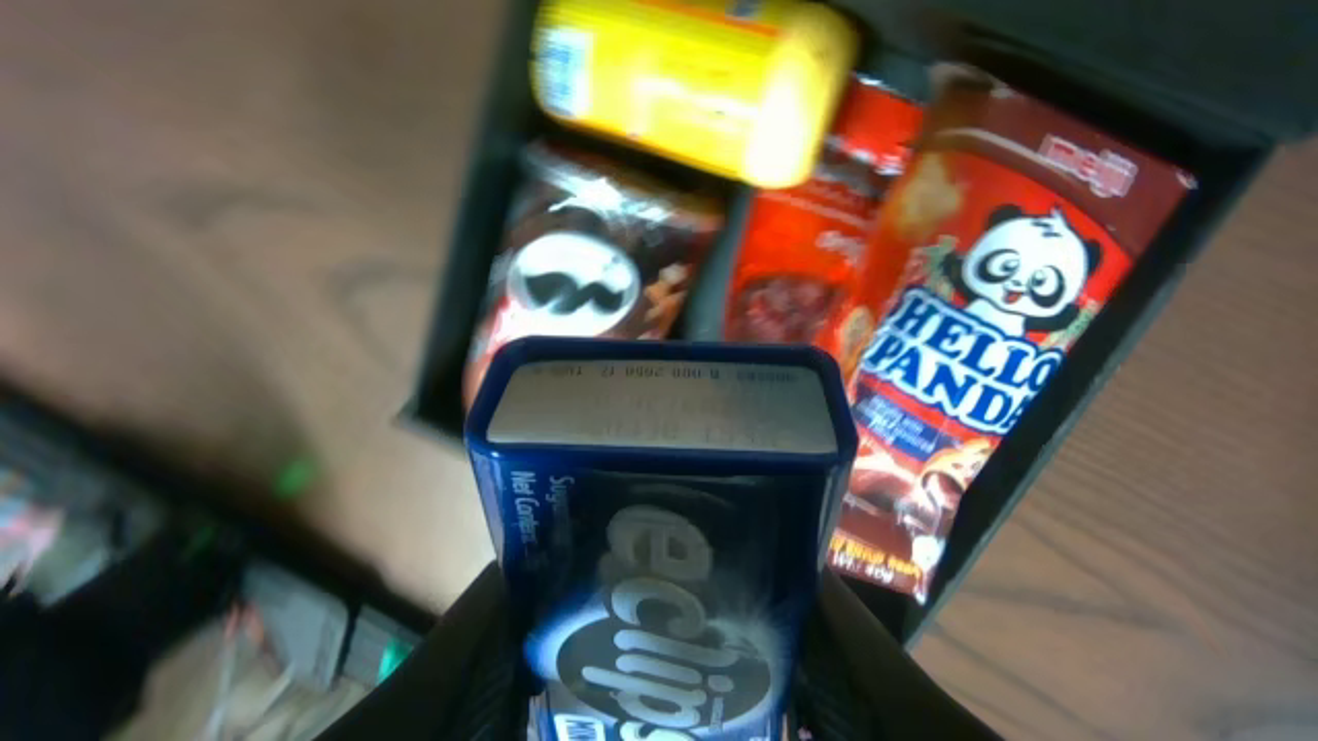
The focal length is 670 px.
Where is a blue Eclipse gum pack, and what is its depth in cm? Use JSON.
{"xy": [662, 449], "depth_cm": 6.5}
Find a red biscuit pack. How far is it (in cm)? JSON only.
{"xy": [1026, 208], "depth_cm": 16.4}
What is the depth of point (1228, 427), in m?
0.245
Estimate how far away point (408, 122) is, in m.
0.290
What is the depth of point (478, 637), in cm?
6.9
